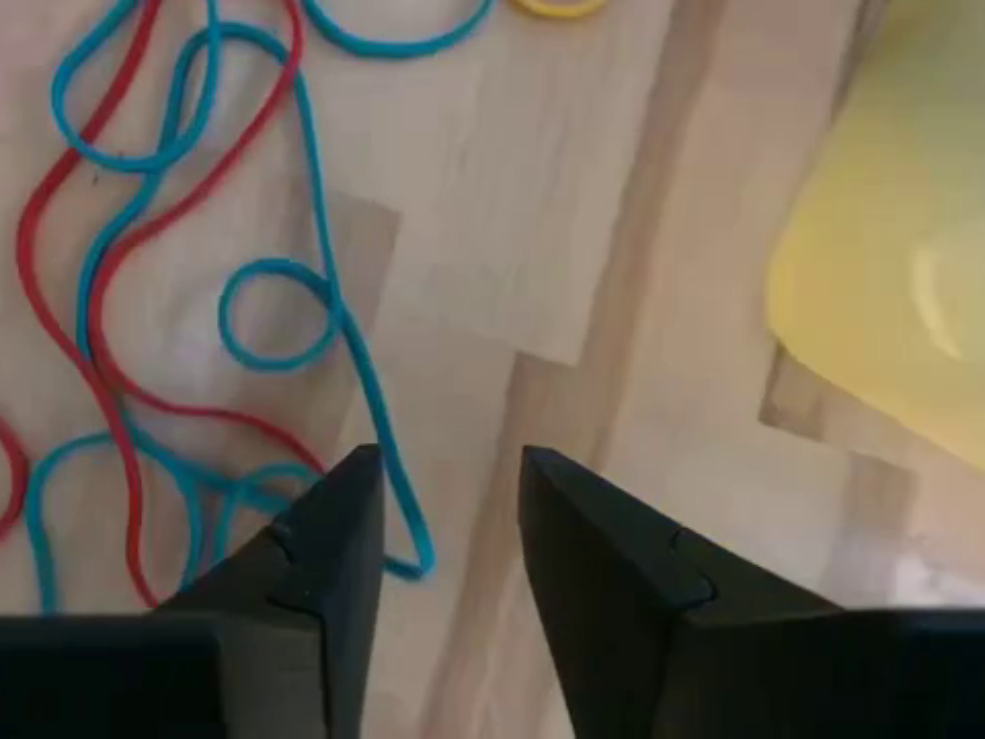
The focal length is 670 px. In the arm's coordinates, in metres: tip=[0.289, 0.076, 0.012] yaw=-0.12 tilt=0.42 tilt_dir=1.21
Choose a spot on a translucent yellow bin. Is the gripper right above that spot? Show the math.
Translucent yellow bin: pixel (918, 259)
Going straight down, the gripper lands at: (438, 464)
Offset right in the image ≈ 0.113 m
Offset up in the image ≈ 0.046 m
Image right, in the arm's axes = (cos(yaw), sin(yaw)) = (cos(-0.12), sin(-0.12)) = (0.993, -0.120)
Image up, in the arm's axes = (-sin(yaw), cos(yaw)) = (0.120, 0.993)
Move = offset right × image right + offset up × image up = 0.113 × (0.993, -0.120) + 0.046 × (0.120, 0.993) = (0.118, 0.032) m
New position = tip + move = (0.289, 0.076) + (0.118, 0.032) = (0.407, 0.108) m
Length of the move = √(0.118² + 0.032²) = 0.122 m
Lined up (within 0.02 m)? 0.122 ≥ 0.02, so no
